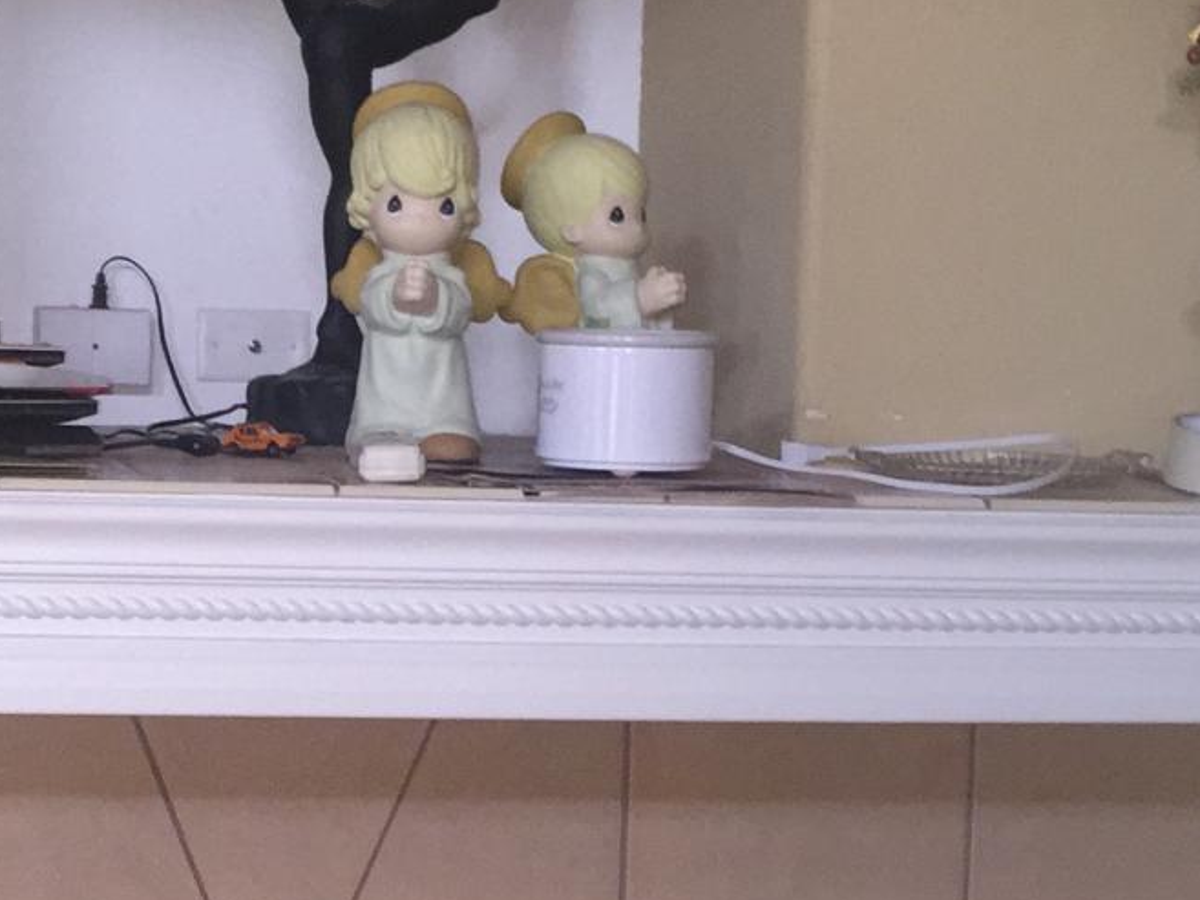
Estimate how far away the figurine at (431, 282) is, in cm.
234.8
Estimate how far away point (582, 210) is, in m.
2.476
